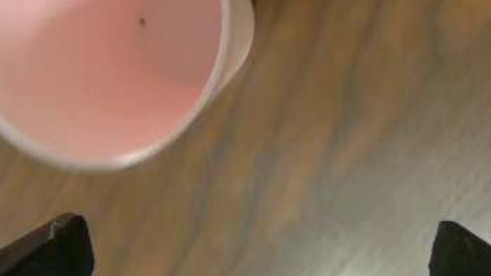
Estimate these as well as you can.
| depth at the pink cup | 0.197m. |
| Image up/down needed from the gripper's centerline for the pink cup | Up. |
| gripper lateral delta to the pink cup | Left: 0.047m. |
